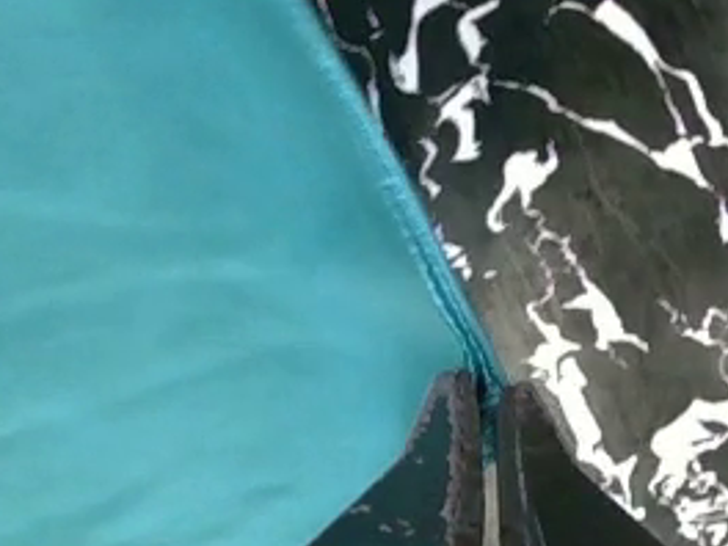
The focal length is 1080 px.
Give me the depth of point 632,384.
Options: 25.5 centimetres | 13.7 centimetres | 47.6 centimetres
25.5 centimetres
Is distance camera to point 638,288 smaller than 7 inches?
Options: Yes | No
No
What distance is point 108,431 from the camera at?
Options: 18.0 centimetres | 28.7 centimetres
28.7 centimetres
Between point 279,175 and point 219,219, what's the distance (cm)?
1.9 centimetres.
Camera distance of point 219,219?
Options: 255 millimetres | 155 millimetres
255 millimetres
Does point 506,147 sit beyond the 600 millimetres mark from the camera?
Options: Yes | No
No
